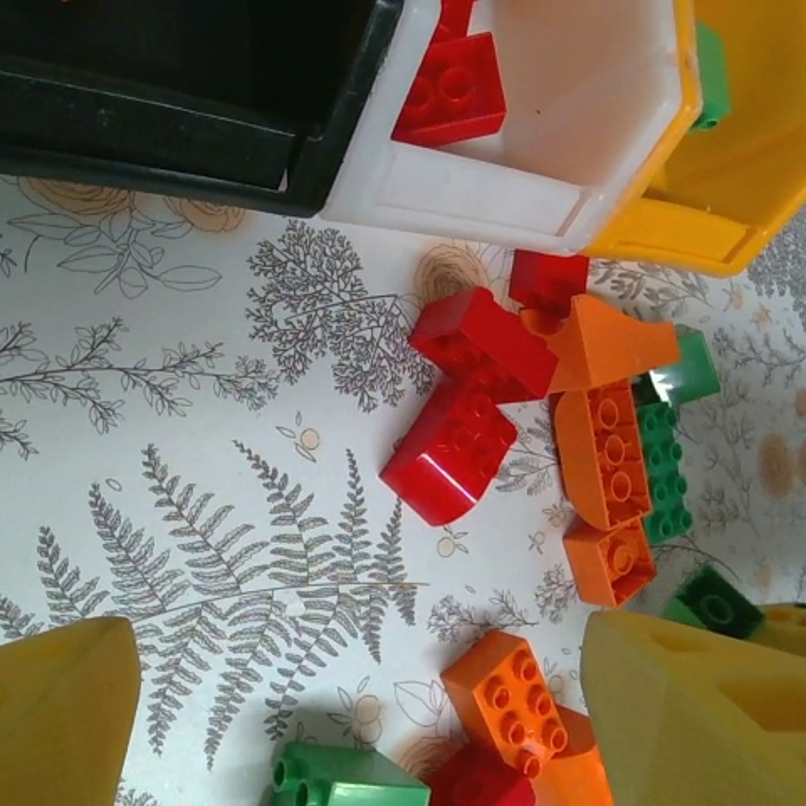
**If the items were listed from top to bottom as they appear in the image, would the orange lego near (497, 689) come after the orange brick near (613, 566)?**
yes

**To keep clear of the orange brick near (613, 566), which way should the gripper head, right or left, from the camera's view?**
left

